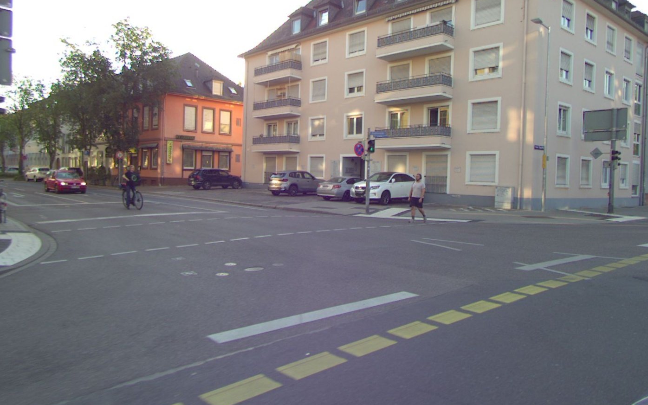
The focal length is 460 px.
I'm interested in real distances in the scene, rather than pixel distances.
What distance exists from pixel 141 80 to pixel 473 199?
110 feet

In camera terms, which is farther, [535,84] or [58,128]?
[58,128]

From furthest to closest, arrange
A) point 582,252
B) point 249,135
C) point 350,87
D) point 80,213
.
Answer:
1. point 249,135
2. point 350,87
3. point 80,213
4. point 582,252

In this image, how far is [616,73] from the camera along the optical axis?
30.0 m

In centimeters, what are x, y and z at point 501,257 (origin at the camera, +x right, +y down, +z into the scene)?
(338, 101, 934)

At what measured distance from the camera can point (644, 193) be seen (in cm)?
3436

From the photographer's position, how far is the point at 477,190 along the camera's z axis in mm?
25228

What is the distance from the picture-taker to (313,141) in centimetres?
3343

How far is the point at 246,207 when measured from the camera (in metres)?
21.8

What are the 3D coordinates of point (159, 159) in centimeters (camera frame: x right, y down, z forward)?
(-1478, -371, 4008)

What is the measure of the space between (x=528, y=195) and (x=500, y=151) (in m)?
2.50

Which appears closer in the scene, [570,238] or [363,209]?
[570,238]

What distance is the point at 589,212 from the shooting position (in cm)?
2294

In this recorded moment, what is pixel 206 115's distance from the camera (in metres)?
43.4

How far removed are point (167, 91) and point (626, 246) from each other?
1355 inches

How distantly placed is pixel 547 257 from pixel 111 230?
33.7 ft

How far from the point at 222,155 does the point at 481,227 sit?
35318mm

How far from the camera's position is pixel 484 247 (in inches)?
423

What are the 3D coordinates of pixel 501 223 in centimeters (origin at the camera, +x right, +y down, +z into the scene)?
(631, 71, 1734)

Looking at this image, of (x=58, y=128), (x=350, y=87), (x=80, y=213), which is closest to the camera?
(x=80, y=213)

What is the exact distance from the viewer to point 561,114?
24855 mm

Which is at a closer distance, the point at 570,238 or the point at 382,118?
the point at 570,238

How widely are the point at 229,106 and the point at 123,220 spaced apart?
32598 mm
